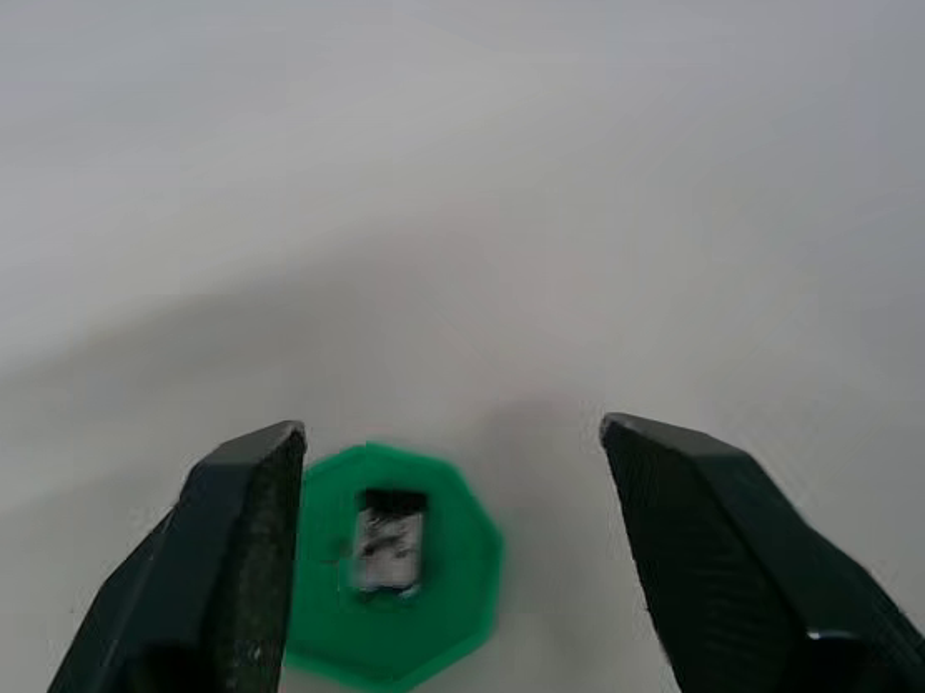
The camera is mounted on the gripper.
The true length of the receiver, not its pixel size, is 20 millimetres.
The estimated depth of the green toothed disc from the camera is 119 millimetres.
The camera is separated from the receiver by 124 millimetres.
